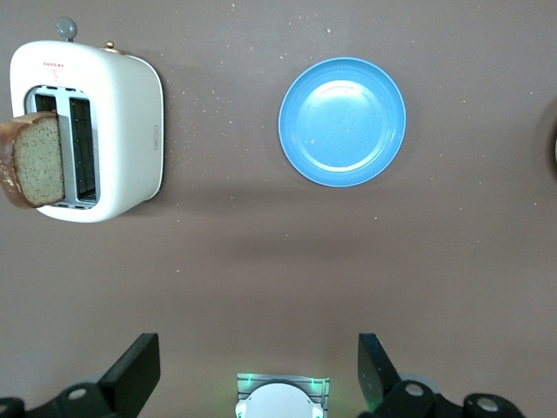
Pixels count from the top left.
1. Relative to the empty blue plate at (342, 122), tell me if the white toaster is right or left in the image.
[A] right
[B] left
B
2. Is the empty blue plate at (342, 122) less wide than 30 centimetres?
[A] No
[B] Yes
B
